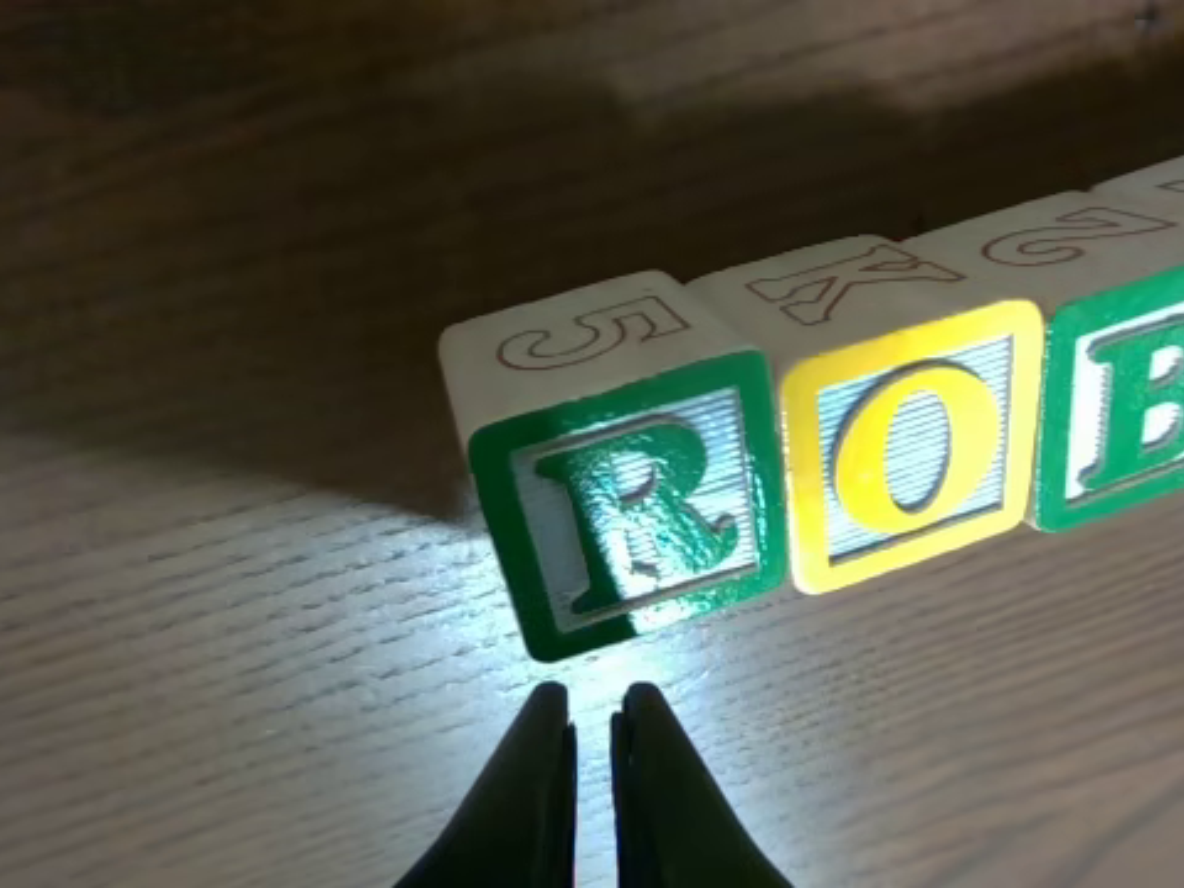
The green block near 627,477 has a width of 3.1 centimetres.
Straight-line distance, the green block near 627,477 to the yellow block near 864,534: 3.1 centimetres.
